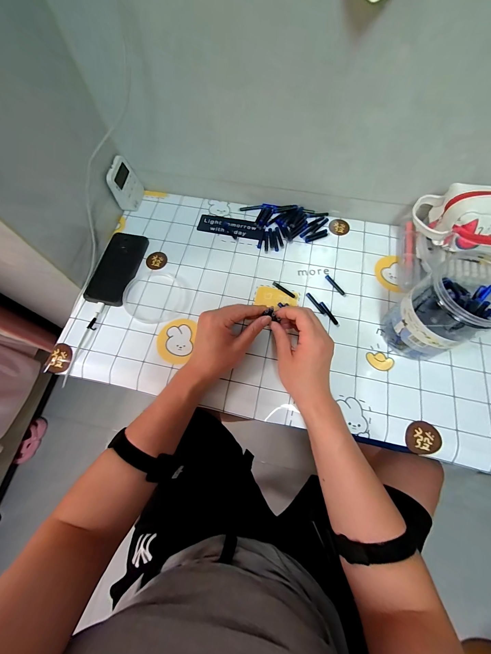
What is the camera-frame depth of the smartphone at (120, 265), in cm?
49.3
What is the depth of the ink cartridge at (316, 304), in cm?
45.8
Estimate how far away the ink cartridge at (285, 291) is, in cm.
47.2
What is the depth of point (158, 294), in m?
0.470
